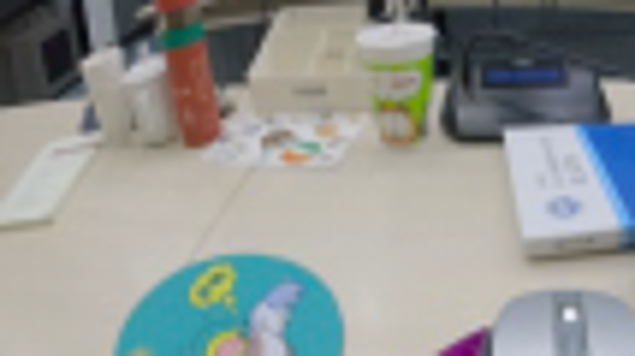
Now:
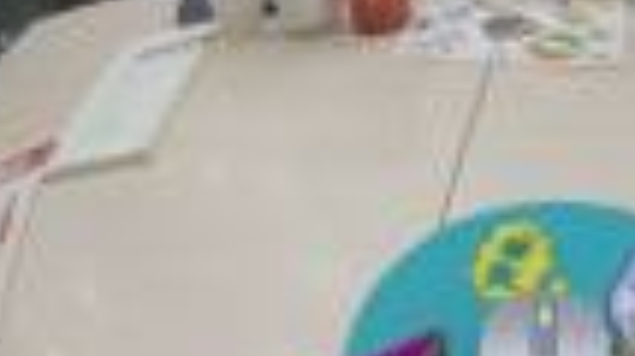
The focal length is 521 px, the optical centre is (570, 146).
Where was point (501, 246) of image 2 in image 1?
[210, 277]
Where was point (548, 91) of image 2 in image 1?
[279, 185]
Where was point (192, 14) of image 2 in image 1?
[91, 125]
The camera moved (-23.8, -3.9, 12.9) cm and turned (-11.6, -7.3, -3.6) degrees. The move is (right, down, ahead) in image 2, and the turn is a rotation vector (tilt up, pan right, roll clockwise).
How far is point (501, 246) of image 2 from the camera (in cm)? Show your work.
In image 1: (210, 277)
Lens distortion: too large to triangulate
Depth by eye: about 29.6 cm
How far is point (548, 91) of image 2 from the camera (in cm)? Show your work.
In image 1: (279, 185)
Lens distortion: too large to triangulate
Depth by eye: about 41.9 cm
